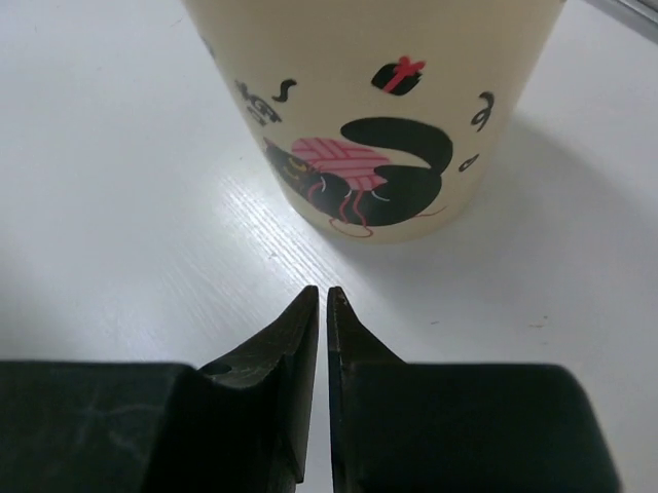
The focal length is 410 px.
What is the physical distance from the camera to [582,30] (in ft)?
1.34

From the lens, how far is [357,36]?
5.57 inches

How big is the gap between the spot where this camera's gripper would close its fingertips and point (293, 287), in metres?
0.21

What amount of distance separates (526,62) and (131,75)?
42.8cm

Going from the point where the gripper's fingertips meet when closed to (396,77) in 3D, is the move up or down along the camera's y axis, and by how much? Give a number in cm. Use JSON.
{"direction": "up", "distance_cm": 8.5}

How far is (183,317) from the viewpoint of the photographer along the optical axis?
35.9 cm

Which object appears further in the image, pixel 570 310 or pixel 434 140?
pixel 570 310

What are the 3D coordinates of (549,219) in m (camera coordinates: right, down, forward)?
(0.186, -0.021, 0.353)

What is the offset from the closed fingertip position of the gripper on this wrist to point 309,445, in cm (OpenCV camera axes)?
(0.2, 0.9, -9.3)

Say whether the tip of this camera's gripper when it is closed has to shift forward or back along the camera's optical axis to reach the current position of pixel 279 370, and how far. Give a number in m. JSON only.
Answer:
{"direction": "back", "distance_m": 0.076}

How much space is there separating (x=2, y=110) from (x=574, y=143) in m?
0.61

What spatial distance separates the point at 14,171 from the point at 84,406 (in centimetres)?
52.1

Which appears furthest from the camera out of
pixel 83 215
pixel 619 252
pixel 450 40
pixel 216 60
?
pixel 83 215

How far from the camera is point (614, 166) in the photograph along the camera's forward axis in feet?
1.19

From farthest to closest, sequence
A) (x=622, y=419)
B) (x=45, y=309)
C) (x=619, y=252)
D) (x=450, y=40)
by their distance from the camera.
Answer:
1. (x=45, y=309)
2. (x=619, y=252)
3. (x=622, y=419)
4. (x=450, y=40)

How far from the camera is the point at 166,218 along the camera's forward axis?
0.39 m

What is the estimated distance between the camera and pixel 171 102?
1.421 feet

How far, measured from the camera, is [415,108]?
179 millimetres

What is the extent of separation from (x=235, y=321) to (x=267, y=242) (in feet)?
0.25

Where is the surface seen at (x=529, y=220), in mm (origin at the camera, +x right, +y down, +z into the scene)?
(169, -21, 354)

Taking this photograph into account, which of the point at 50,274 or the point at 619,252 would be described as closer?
the point at 619,252

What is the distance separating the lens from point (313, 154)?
9.20 inches

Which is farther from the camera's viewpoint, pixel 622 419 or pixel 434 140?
pixel 622 419

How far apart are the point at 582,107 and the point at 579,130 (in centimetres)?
2.7

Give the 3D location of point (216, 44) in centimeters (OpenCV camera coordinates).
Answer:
(-5.7, -9.4, 18.8)

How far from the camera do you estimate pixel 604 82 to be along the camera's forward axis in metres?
0.39
